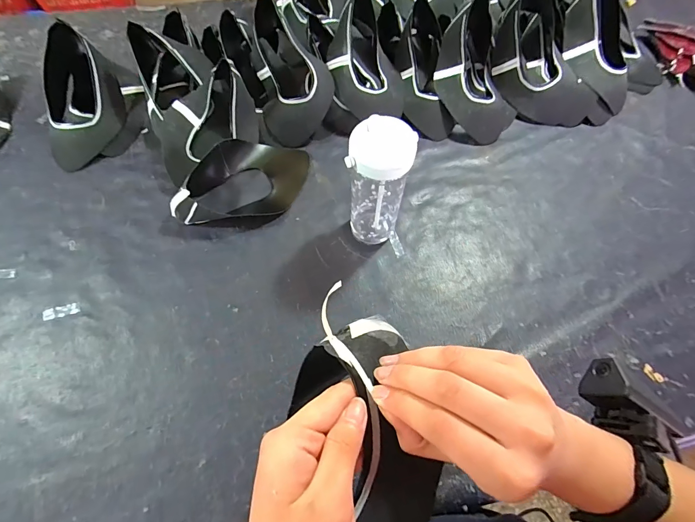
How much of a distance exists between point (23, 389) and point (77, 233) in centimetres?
26.1

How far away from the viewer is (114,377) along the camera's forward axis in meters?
0.513

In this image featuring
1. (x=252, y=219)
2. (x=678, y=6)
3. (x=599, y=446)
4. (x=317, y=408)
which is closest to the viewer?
(x=317, y=408)

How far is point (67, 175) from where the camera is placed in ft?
2.232

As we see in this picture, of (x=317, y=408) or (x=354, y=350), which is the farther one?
(x=354, y=350)

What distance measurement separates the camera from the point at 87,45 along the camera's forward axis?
68.0 cm

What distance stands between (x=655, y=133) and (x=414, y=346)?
0.710 m

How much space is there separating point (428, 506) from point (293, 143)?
649mm

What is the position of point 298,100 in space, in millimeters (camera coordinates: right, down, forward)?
(-94, -307, 680)

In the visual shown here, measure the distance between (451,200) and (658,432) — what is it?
1.613 feet

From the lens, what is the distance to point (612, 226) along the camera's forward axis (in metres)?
0.635

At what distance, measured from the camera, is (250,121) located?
27.81 inches

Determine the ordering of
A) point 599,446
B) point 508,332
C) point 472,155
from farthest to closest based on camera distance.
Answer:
point 472,155 → point 508,332 → point 599,446

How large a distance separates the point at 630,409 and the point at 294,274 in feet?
1.503

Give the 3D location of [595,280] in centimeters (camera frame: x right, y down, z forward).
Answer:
(41.6, 3.2, 59.5)

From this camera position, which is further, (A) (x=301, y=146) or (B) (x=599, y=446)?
(A) (x=301, y=146)

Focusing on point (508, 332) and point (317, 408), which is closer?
point (317, 408)

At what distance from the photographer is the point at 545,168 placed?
0.700 m

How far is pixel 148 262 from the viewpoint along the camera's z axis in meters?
0.598

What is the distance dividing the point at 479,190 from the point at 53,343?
759 mm

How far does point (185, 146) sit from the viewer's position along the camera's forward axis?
2.261 feet

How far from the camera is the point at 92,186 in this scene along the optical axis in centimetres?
66.5

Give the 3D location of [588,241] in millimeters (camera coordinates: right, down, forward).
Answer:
(421, -35, 621)
